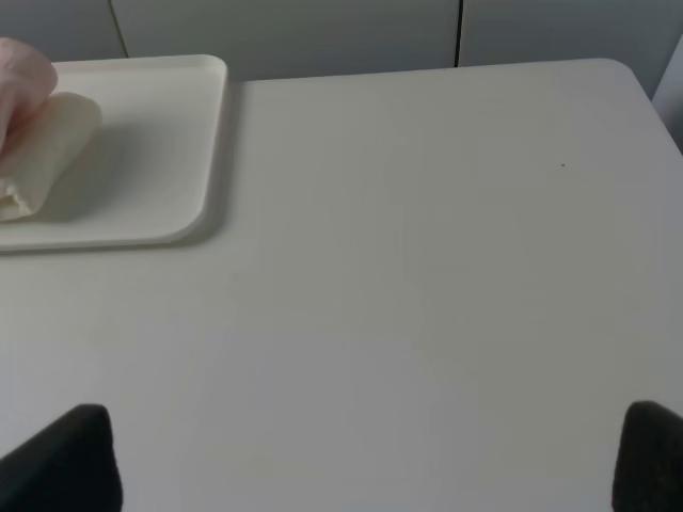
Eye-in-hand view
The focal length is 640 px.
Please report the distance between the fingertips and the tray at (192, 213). 426 millimeters
